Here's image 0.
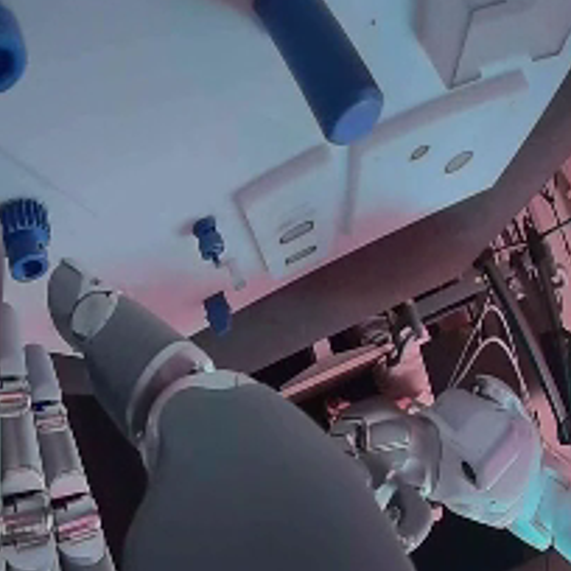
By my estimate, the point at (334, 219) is 26 centimeters from the camera.
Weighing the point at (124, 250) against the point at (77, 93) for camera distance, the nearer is the point at (77, 93).
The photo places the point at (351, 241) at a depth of 33 centimeters.
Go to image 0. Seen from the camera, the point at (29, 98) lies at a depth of 9 centimeters.
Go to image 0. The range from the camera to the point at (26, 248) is 12 centimeters.
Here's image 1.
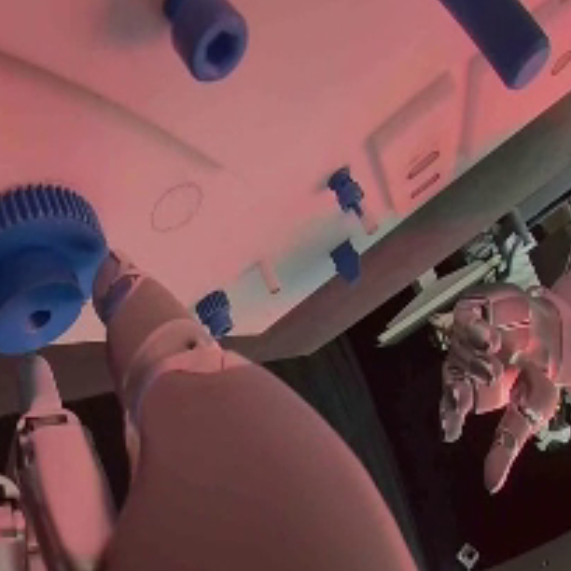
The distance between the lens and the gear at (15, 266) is 9 centimeters.
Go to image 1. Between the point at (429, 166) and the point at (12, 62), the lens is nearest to the point at (12, 62).
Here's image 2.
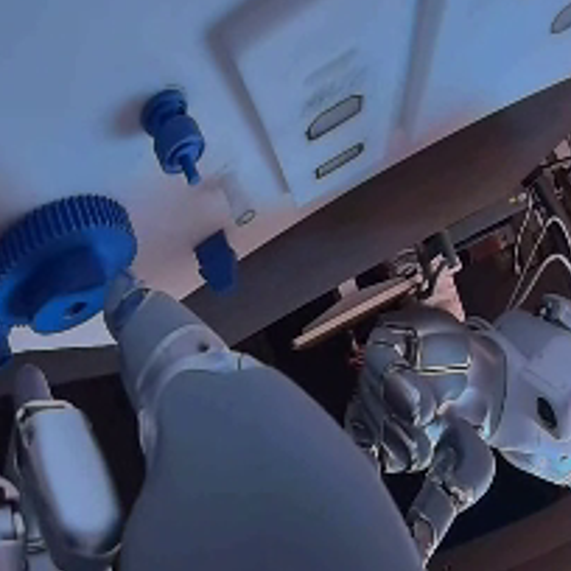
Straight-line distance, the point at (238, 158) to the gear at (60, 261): 8 centimeters.
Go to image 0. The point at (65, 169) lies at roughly 12 centimeters from the camera.
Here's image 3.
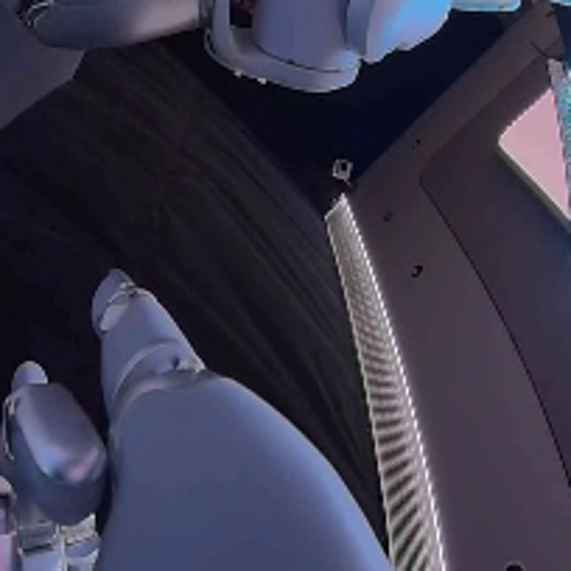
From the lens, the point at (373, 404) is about 198 centimeters away.
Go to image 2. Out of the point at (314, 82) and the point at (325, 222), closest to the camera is the point at (314, 82).
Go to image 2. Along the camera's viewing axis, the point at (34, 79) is 7 centimeters out.
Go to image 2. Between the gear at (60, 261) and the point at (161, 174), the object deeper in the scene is the point at (161, 174).
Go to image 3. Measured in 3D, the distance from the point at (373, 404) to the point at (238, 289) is 98 centimeters.
